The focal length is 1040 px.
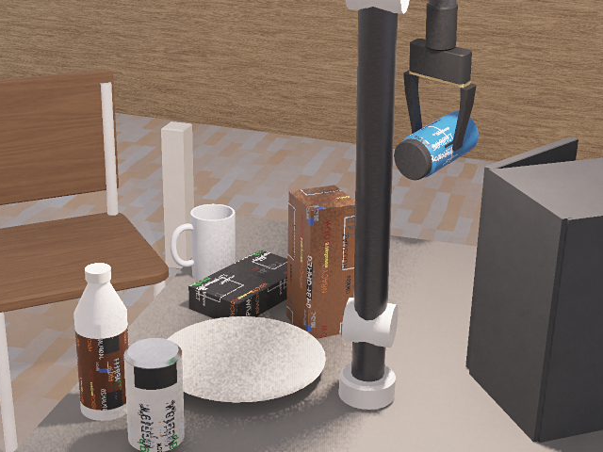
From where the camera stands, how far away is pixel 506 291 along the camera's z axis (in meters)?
1.273

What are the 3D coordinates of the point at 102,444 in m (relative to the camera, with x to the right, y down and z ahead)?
(-0.235, 0.258, 1.230)

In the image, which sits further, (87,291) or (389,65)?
(87,291)

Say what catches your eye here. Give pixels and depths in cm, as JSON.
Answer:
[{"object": "box", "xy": [319, 259], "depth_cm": 142.6}, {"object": "can", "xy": [154, 395], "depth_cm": 117.9}, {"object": "bottle", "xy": [101, 347], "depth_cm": 123.6}, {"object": "jar", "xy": [432, 147], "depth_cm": 160.3}]

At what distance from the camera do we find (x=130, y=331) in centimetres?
148.2

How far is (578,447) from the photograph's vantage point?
1.243 metres

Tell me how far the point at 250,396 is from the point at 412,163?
1.629 ft

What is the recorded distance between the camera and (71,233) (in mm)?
2671

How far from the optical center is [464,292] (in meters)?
1.619

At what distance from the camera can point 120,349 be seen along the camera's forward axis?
4.104 ft

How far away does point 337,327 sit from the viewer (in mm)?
1481

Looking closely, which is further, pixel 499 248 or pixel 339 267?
pixel 339 267

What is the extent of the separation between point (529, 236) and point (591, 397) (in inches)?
8.53

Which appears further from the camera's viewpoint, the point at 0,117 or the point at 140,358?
the point at 0,117

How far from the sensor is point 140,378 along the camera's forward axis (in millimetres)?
1172

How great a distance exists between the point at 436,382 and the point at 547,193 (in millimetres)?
313

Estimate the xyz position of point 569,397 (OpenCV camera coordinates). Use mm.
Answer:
(320, 205, 1239)

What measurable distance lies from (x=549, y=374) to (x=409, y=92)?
1.931 feet
